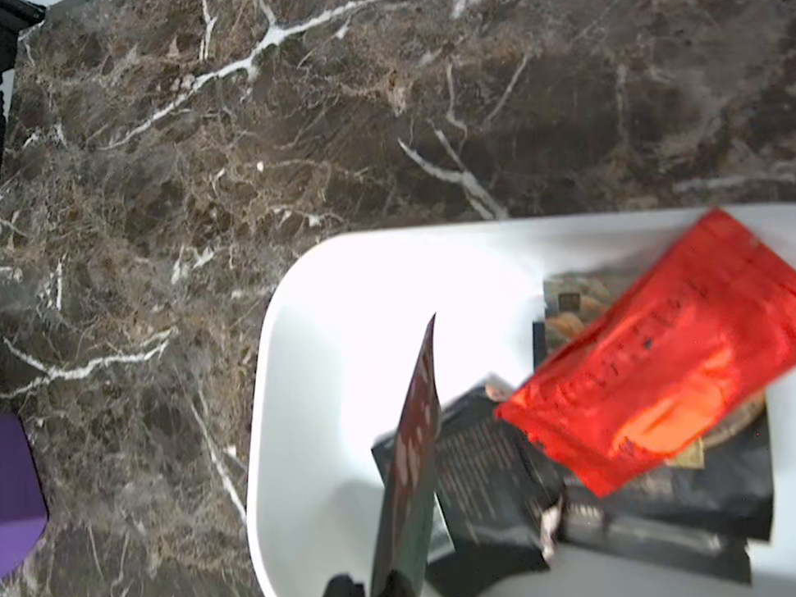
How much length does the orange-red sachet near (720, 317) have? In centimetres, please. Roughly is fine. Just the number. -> 10
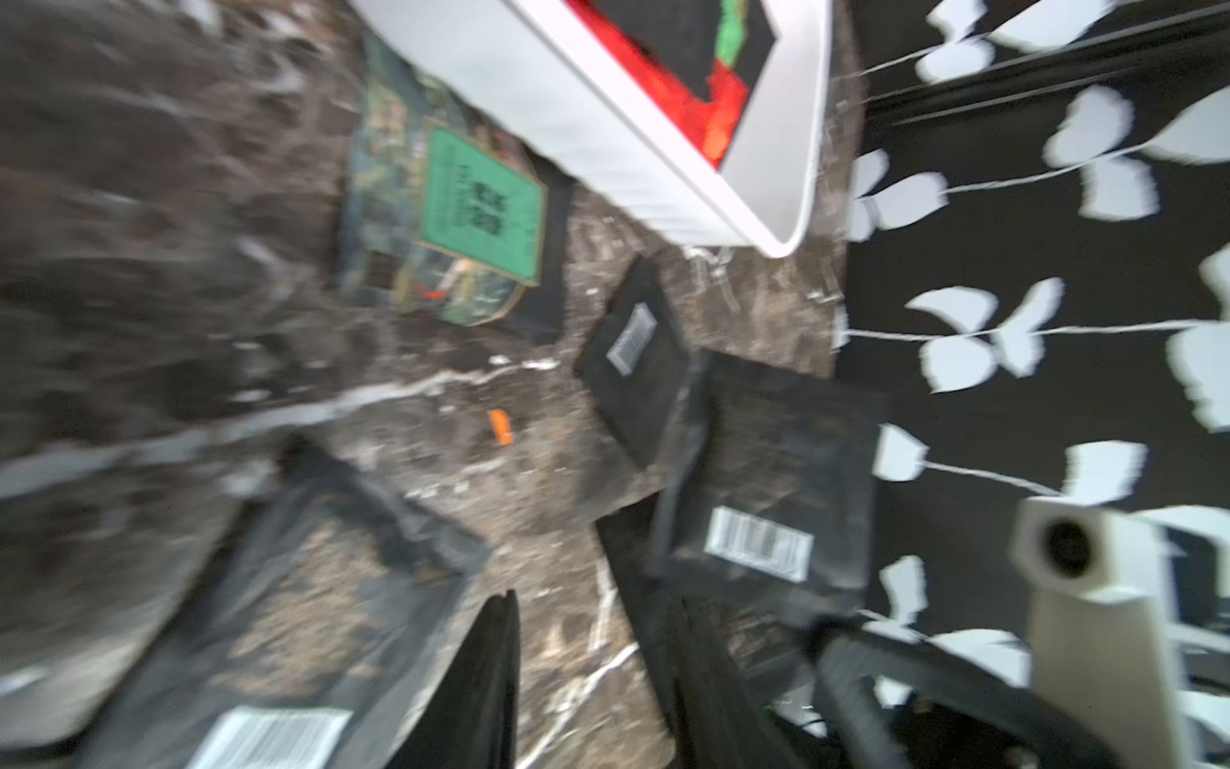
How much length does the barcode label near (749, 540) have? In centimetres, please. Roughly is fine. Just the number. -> 4
